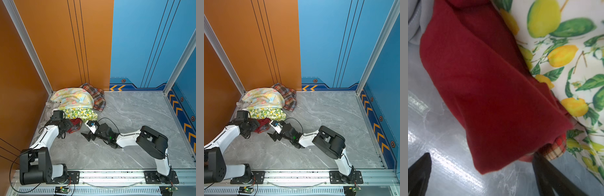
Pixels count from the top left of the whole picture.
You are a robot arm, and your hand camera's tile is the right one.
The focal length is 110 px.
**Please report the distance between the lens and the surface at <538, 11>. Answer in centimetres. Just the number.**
7.5

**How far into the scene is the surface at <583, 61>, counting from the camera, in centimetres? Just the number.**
11.9

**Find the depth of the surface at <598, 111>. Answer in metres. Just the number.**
0.125

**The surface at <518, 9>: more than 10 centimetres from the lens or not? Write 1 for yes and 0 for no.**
0

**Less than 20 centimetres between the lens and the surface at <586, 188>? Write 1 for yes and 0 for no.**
0

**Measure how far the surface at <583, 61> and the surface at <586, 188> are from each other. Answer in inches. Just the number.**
11.0

